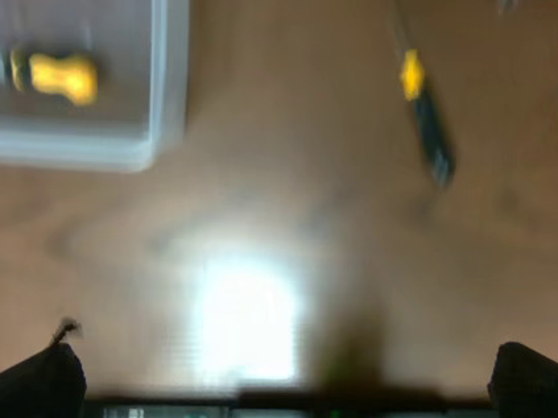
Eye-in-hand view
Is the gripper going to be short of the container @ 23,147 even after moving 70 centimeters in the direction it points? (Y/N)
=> N
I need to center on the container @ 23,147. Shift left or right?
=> left
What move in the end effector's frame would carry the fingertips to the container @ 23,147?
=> left by 23.6 centimeters, down by 2.7 centimeters, forward by 30.1 centimeters
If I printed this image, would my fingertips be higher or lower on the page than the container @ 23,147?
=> lower
